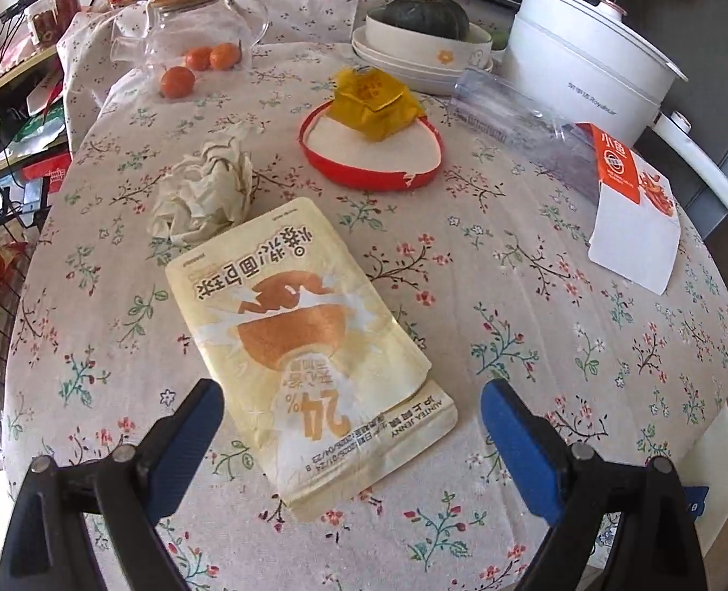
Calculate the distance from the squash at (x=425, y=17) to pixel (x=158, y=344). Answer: About 38 centimeters, straight-line.
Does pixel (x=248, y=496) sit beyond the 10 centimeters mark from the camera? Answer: Yep.
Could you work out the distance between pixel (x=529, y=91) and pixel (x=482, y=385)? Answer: About 35 centimeters.
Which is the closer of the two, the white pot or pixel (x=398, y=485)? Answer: Pixel (x=398, y=485) sits closer.
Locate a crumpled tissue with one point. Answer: (x=206, y=190)
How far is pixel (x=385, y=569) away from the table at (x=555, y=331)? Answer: About 17 centimeters, straight-line.
